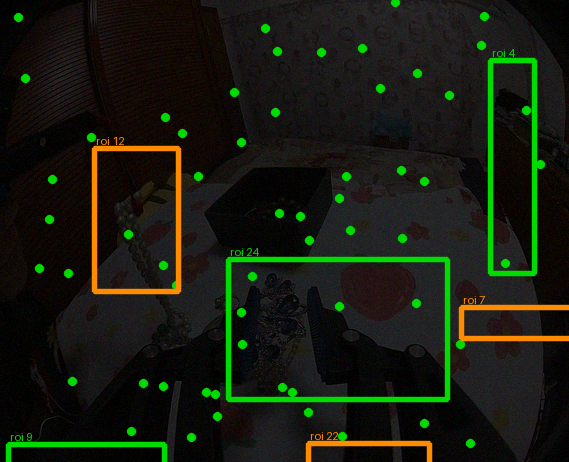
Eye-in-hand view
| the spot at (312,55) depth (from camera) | 144 cm |
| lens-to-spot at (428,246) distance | 22 cm |
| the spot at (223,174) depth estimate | 108 cm |
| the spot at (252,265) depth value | 26 cm |
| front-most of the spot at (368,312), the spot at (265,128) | the spot at (368,312) |
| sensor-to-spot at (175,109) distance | 88 cm |
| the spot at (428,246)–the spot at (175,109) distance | 120 cm |
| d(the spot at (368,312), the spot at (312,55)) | 214 cm |
